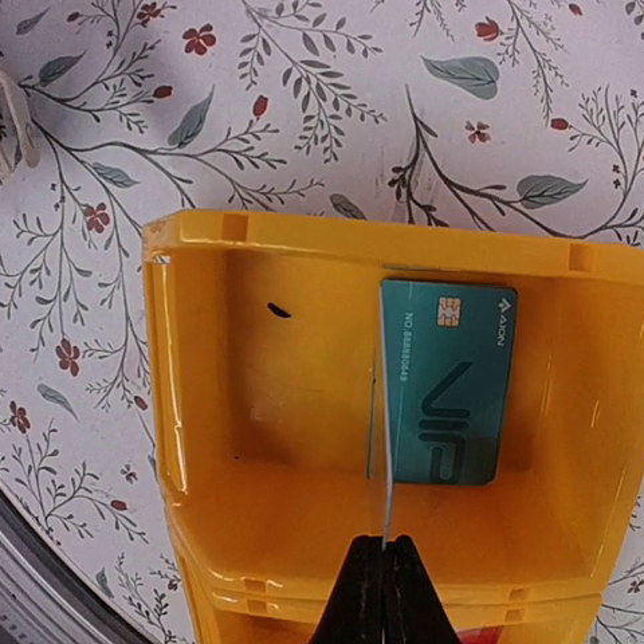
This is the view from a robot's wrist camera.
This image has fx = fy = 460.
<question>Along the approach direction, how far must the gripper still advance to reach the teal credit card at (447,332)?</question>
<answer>Approx. 0.095 m</answer>
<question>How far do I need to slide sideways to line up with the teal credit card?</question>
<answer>Right by 0.027 m</answer>
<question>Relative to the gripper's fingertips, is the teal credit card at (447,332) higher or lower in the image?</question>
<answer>Higher</answer>
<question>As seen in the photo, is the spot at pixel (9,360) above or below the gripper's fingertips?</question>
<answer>Above</answer>
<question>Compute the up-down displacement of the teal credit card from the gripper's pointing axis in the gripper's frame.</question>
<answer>Up by 0.008 m</answer>
